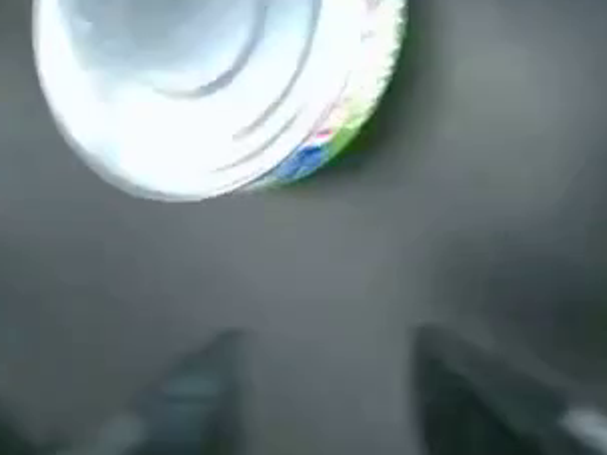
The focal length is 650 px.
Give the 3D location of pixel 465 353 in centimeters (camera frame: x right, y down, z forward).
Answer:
(2.3, 1.8, 9.3)

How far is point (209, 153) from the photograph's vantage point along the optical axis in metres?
0.140

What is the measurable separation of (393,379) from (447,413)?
7.7cm

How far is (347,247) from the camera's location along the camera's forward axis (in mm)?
168

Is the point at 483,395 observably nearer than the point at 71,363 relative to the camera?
Yes

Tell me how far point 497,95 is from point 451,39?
0.017 metres

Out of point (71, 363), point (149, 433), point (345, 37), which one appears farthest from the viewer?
point (71, 363)

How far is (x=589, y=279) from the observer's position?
0.476 ft

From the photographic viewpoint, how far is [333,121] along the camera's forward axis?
0.141m

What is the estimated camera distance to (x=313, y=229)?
0.171 meters

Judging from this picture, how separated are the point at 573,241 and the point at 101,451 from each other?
11.6 cm

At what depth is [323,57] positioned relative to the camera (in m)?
0.131

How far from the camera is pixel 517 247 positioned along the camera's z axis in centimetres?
15.1

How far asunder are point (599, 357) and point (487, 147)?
0.173ft

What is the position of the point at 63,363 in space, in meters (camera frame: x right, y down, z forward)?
(-0.080, 0.045, 0.213)

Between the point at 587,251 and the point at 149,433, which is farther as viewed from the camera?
the point at 587,251

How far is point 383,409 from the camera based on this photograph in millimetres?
167

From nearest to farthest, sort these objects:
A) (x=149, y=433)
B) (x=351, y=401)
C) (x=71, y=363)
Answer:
(x=149, y=433), (x=351, y=401), (x=71, y=363)

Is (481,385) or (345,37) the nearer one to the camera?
(481,385)

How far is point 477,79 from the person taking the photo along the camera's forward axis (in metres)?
0.152

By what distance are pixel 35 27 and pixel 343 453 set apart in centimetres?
16.1

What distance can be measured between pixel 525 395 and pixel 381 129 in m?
0.095

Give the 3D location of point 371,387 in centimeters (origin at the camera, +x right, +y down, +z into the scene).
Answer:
(1.7, 4.1, 16.8)
